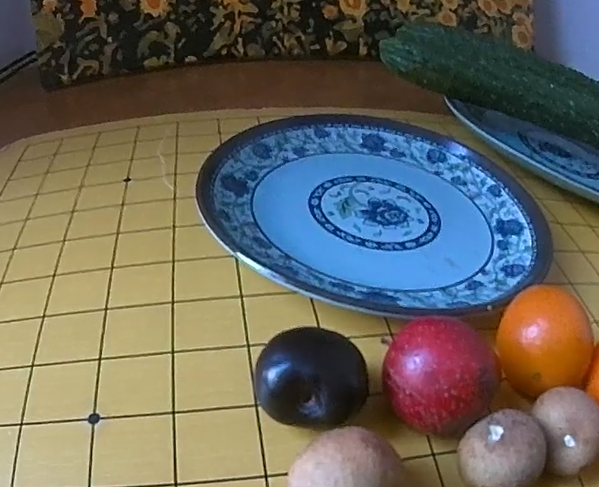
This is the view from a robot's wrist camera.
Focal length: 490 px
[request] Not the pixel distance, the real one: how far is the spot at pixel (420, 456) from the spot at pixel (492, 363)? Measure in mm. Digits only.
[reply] 32
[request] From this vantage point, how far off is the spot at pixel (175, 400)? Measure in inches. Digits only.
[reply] 5.1
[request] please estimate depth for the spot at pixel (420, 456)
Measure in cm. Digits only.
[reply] 12.0
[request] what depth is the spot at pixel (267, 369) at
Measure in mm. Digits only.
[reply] 115
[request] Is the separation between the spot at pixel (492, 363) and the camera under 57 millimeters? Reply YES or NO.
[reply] NO.
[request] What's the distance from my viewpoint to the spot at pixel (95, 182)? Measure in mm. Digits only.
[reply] 224
